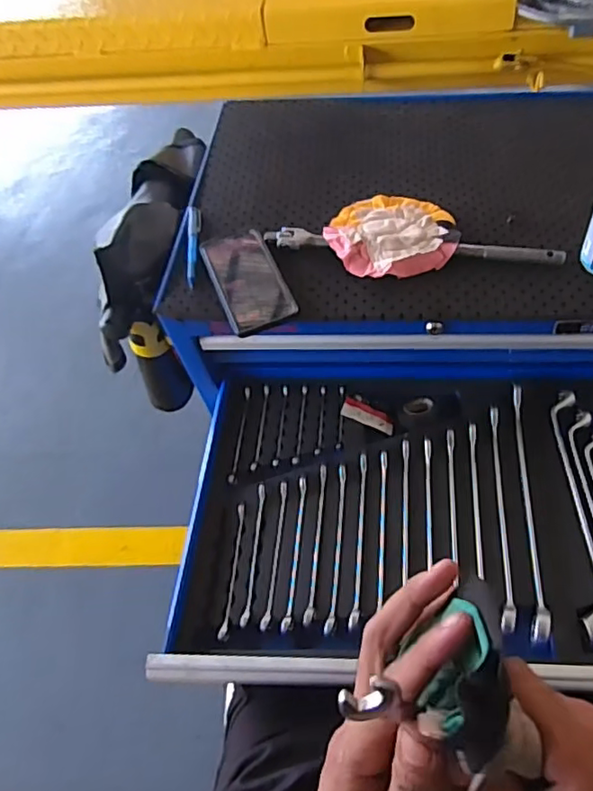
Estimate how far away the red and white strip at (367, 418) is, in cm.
78.4
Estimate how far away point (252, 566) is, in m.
0.682
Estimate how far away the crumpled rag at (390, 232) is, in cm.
73.7
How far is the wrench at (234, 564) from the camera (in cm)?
67.5
